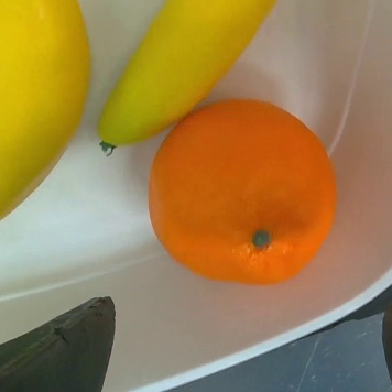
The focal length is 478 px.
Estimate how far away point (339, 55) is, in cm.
19.2
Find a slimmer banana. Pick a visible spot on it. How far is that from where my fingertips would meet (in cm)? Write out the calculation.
Where the fingertips would meet: at (245, 310), depth ≈ 14.9 cm
Slimmer banana: at (186, 51), depth ≈ 16.1 cm
Forward = object depth − fingertip depth = 16.1 − 14.9 = 1.2 cm
Right of the fingertips ≈ -2.0 cm
Down from the fingertips ≈ -8.6 cm
Straight-line distance = √(forward² + right² + down²) = √(1.2² + (-2.0)² + (-8.6)²) = 8.9 cm
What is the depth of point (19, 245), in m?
0.22
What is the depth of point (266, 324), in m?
0.21
